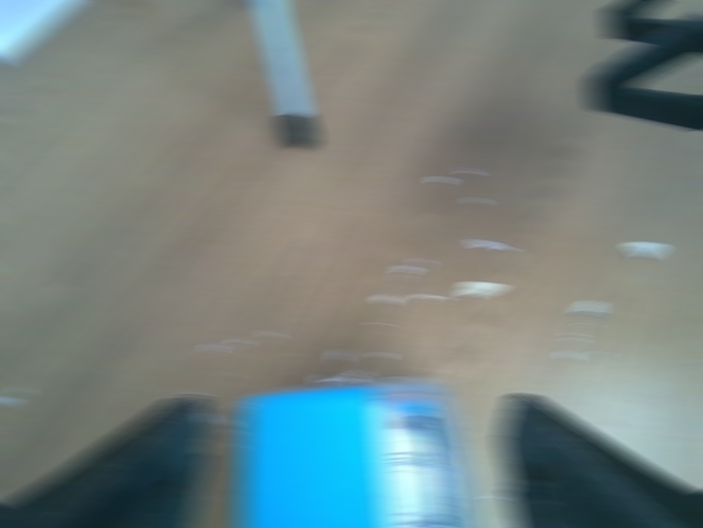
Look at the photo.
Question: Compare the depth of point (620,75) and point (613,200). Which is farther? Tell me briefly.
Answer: The farther one is point (613,200).

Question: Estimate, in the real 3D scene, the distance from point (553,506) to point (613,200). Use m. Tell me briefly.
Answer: Somewhere around 0.299 m.

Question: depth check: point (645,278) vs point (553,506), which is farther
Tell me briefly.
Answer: Point (645,278) is farther.

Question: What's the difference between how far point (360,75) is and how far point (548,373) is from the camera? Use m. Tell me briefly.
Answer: Around 0.112 m, I think.

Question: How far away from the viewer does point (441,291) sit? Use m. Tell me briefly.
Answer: Approximately 0.293 m.

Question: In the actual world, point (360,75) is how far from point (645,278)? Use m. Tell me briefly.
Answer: They're about 0.276 m apart.

